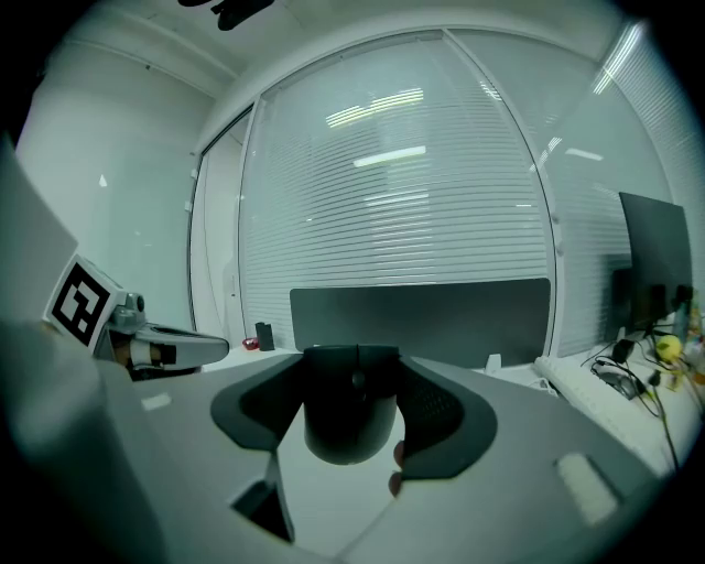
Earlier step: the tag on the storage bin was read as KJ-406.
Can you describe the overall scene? This is a wide, fisheye view of a bright office-like room with glass walls and horizontal blinds. A dark divider panel stands at the back of a white work surface. On the right there is a dark screen and a desk cluttered with cables and small items.
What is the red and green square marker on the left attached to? The marker is black and white; it's on a grey and white device.
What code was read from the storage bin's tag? KJ-406
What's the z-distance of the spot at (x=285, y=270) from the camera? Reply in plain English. It's roughly 618 mm from the lens.
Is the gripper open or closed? Partly open, with its jaws around a dark cylindrical object.
